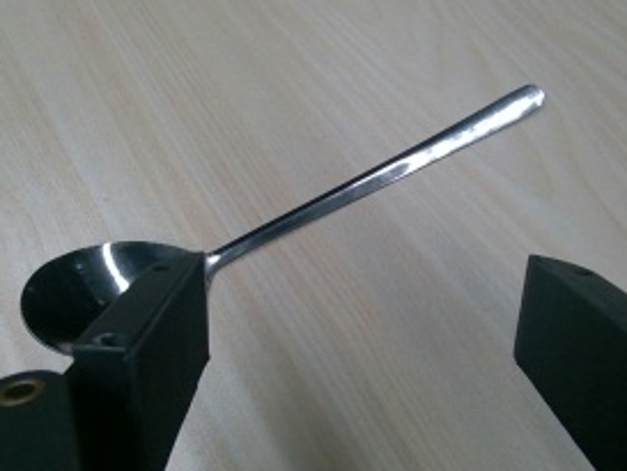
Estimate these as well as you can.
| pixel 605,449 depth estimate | 76 mm |
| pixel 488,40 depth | 194 mm |
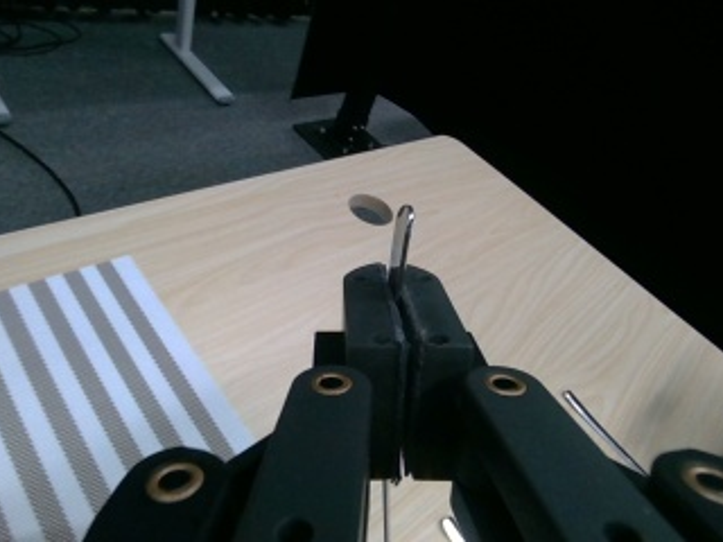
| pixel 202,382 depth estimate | 318 mm |
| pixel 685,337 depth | 554 mm |
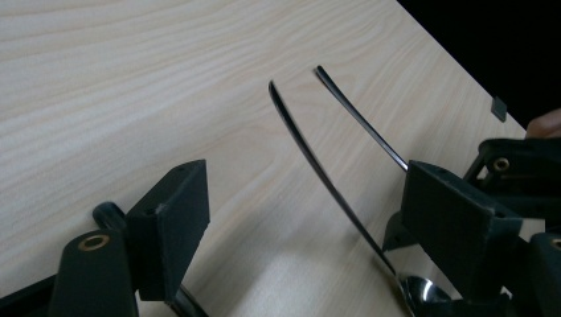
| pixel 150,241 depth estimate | 64 mm |
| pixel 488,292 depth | 71 mm |
